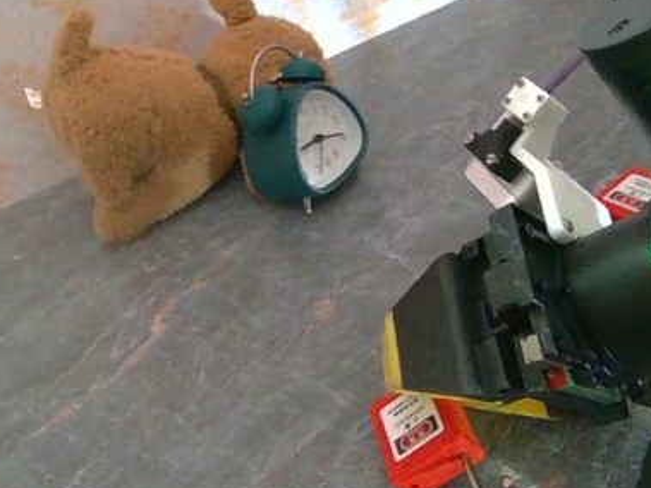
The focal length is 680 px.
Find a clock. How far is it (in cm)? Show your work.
Position in the image: (304, 141)
Edge pixels: (279, 199), (321, 68)
Size in pixels = √((321 − 279)² + (199 − 68)²) = 138 px
Real size ≈ 10.2 cm
Depth = focal length × real size ÷ size in pixels = 680 × 10.2 ÷ 138 = 50.3 cm
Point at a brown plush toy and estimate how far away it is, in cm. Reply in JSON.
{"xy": [143, 115], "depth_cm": 49.3}
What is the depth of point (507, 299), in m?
0.236
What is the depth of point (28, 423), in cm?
40.2
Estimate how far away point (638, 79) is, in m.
0.185
